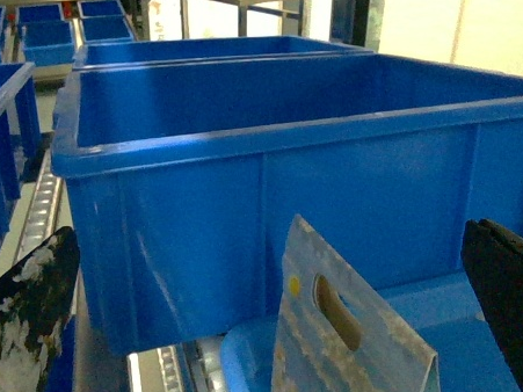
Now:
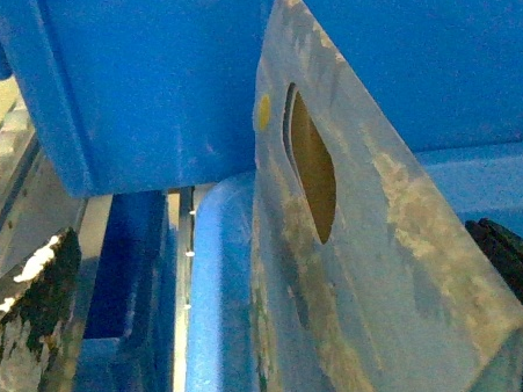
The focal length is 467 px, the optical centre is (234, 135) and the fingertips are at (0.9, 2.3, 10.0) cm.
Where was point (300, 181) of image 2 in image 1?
[330, 323]
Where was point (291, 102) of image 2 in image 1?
[315, 282]
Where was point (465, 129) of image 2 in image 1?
[384, 275]
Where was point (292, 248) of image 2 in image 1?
[332, 359]
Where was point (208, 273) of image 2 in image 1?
out of view
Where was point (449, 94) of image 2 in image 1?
[372, 255]
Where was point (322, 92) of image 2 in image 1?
[343, 281]
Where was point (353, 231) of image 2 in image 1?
[373, 341]
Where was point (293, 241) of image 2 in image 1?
[332, 355]
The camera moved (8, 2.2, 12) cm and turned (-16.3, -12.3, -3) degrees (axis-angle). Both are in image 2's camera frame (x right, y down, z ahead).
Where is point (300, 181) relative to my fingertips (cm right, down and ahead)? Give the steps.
Same point in image 1: (330, 323)
Lens distortion: small
Corrected for the turn = (330, 323) rotated by (16.3, 12.3, 3) degrees = (423, 195)
Parallax in x = 423 - 300 = 123 px
Pixels from centre = 423 - 234 = 189 px
Depth = (focal length * move right - pixels from centre * move ahead) / parallax = (467 * 8 - 189 * 12) / 123 = (3736 - 2268) / 123 = 1468 / 123 = 11.9 cm
Right of the camera = (x - centre x) * depth / focal length = (300 - 234) * 11.9 / 467 = 1.7 cm
Down from the camera = (y - centre y) * depth / focal length = (181 - 135) * 11.9 / 467 = 1.2 cm
From the fingertips = (right, down, depth) - fingertips = (1.7, 1.2, 11.9) - (0.9, 2.3, 10.0) = (0.8, -1.1, 1.9) cm
Between the fingers? no
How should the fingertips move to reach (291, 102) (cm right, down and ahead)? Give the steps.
Same point in image 1: (315, 282)
Lens distortion: small
Corrected for the turn = (315, 282) rotated by (16.3, 12.3, 3) degrees = (413, 155)
Parallax in x = 413 - 291 = 122 px
Pixels from centre = 413 - 234 = 179 px
Depth = (focal length * move right - pixels from centre * move ahead) / parallax = (467 * 8 - 179 * 12) / 122 = (3736 - 2148) / 122 = 1588 / 122 = 13.0 cm
Right of the camera = (x - centre x) * depth / focal length = (291 - 234) * 13.0 / 467 = 1.6 cm
Down from the camera = (y - centre y) * depth / focal length = (102 - 135) * 13.0 / 467 = -0.9 cm
From the fingertips = (right, down, depth) - fingertips = (1.6, -0.9, 13.0) - (0.9, 2.3, 10.0) = (0.7, -3.2, 3.0) cm
Between the fingers? no
